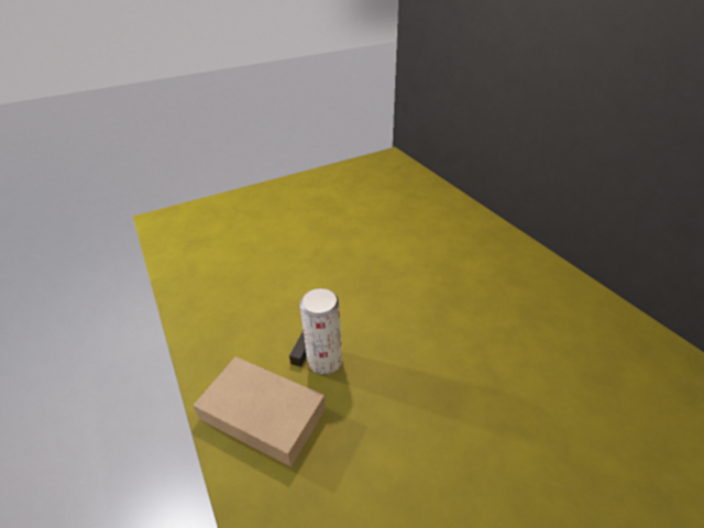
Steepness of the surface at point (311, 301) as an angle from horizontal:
0°
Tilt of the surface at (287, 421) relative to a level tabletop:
0°
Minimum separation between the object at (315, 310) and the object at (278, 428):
4.5 centimetres
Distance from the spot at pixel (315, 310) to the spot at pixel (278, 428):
15.5 centimetres
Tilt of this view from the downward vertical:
50°
